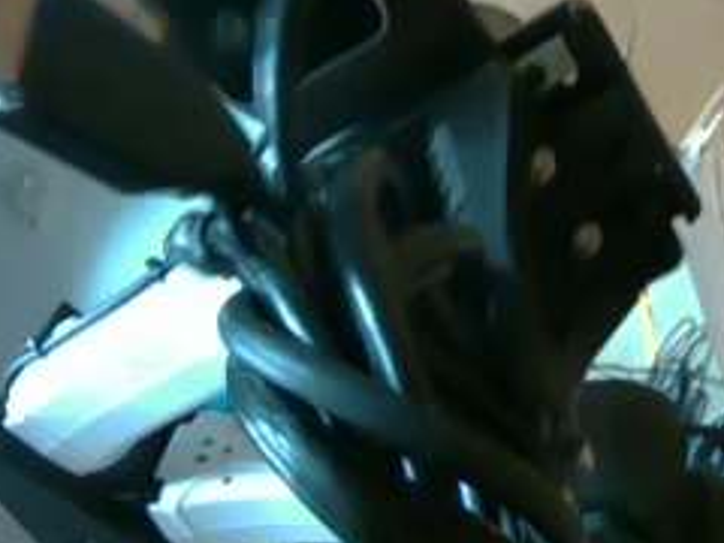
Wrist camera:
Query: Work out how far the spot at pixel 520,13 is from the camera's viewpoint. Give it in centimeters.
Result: 91.0 cm
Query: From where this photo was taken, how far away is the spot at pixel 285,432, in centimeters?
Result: 9.6 cm
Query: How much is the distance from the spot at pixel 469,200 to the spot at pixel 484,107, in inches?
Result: 1.0 in
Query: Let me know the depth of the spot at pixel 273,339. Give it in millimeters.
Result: 99 mm
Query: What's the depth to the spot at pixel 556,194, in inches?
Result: 8.6 in
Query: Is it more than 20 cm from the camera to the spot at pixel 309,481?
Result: no
